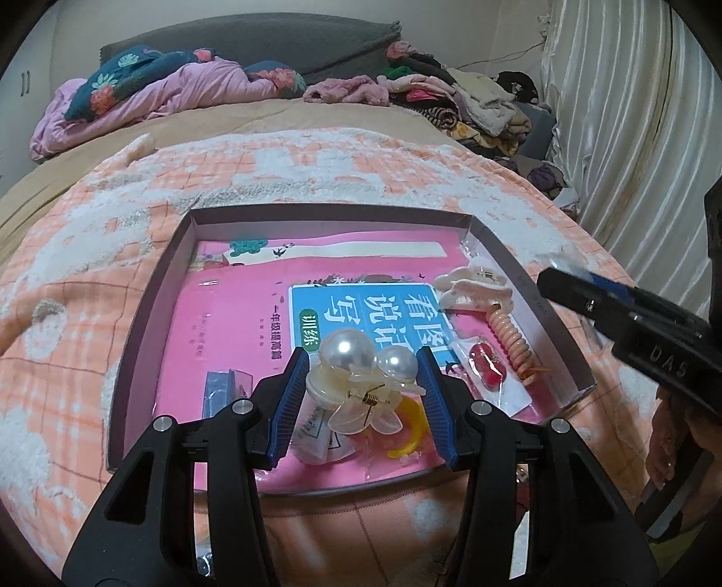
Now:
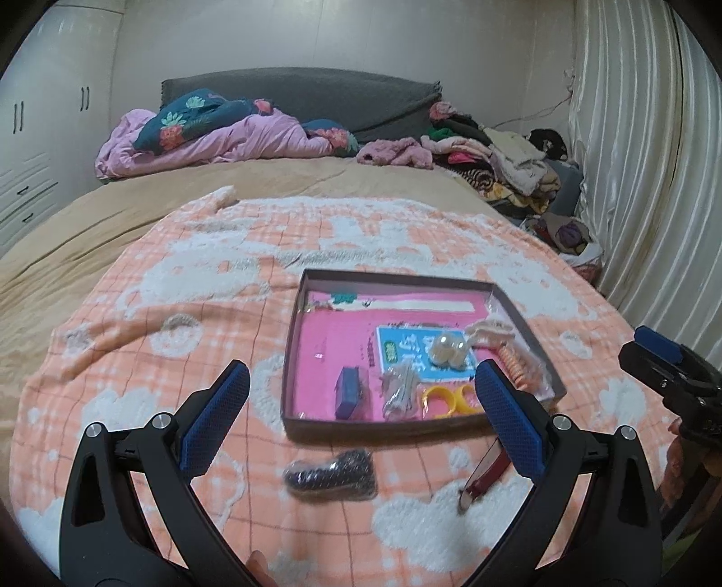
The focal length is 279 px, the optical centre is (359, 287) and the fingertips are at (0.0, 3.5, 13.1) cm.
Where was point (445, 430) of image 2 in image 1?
[408, 479]
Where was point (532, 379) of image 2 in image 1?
[544, 360]
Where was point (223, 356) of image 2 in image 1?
[81, 354]
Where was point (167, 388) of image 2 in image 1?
[35, 405]
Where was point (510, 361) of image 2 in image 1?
[508, 332]
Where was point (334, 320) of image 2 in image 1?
[226, 282]
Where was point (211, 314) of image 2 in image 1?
[74, 294]
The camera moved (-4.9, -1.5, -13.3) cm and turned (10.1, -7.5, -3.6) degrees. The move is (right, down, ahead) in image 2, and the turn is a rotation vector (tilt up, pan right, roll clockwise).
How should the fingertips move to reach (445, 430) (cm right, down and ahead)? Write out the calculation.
In image 1: (408, 479)
Lens distortion: significant, but it mostly cancels in the depth
Without the rotation = (408, 479) rotated by (-10.1, 7.5, 3.6) degrees = (442, 576)
Shift in y = 576 - 430 = 146 px
Pixels from centre = 576 - 287 = 289 px
Depth = (focal length × move down - pixels from centre × move ahead) / shift = (279 × (-1.5) - 289 × (-13.3)) / 146 = (-418.5 - (-3843.7)) / 146 = 3425.2 / 146 = 23.5 cm
Right of the camera ≈ 8.2 cm
Down from the camera ≈ 13.9 cm
Offset = (right, down, depth) - fingertips = (8.2, 13.9, 23.5) - (0.0, 3.5, 13.1) = (8.2, 10.4, 10.4) cm
Between the fingers? no
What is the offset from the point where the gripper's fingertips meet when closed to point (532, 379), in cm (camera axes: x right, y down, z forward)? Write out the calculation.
In image 1: (544, 360)
Lens distortion: too large to triangulate
Estimated depth ≈ 27.1 cm
Right of the camera ≈ 20.5 cm
Down from the camera ≈ 10.9 cm
Offset = (right, down, depth) - fingertips = (20.5, 10.9, 27.1) - (0.0, 3.5, 13.1) = (20.5, 7.4, 14.0) cm
Between the fingers? no
